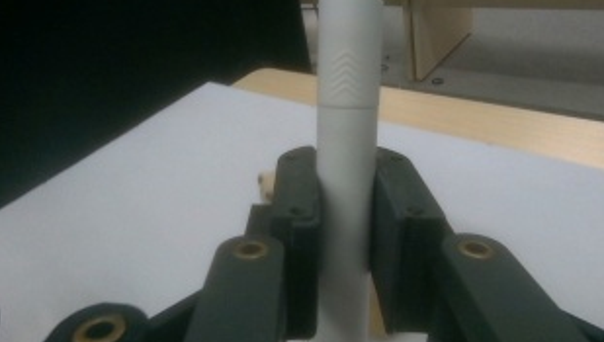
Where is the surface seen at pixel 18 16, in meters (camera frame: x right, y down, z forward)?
(-0.693, -0.378, 1.016)

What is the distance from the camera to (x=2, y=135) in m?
1.056

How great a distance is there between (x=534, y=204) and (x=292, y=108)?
0.915 ft

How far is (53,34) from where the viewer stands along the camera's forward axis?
1.082 m

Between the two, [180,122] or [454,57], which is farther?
[454,57]

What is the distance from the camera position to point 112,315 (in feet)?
0.197

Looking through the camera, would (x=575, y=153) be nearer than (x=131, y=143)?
Yes

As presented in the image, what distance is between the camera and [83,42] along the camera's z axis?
1.140 metres

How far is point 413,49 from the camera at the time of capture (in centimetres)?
176.5

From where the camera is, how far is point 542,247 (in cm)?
27.6

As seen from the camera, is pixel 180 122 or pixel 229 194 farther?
pixel 180 122

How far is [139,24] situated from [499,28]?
1792 mm

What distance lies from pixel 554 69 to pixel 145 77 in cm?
160.2

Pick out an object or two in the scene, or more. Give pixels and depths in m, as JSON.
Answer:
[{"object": "marker", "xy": [348, 65], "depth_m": 0.081}]

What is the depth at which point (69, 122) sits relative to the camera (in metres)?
1.163

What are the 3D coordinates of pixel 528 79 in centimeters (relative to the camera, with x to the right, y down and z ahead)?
(92.9, -37.6, 171.6)

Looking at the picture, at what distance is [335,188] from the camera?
0.085 meters

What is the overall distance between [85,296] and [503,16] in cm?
250.8
